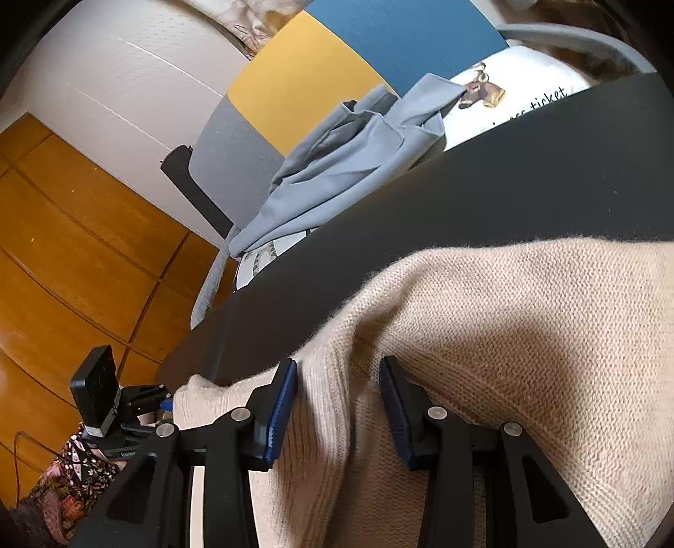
distance from the grey garment at <350, 169> to the spot at pixel <477, 341> - 45.4 cm.
depth reading for the grey garment at <350, 169> - 46.2 cm.
less depth (the spot at pixel <345, 176> vs the spot at pixel <362, 248>) - The spot at pixel <362, 248>.
the spot at pixel <397, 201> observed depth - 19.0 cm.
nearer the camera, the spot at pixel <160, 243> or the spot at pixel <477, 341> - The spot at pixel <477, 341>.
